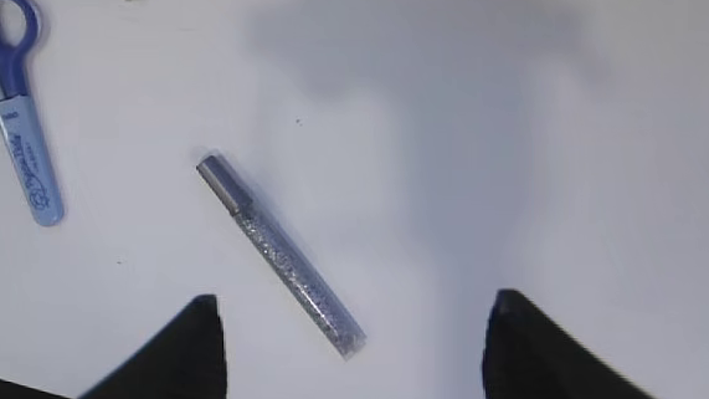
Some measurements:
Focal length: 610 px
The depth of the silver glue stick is three hundred nineteen millimetres.
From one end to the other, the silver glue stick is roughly one hundred thirty-one millimetres.
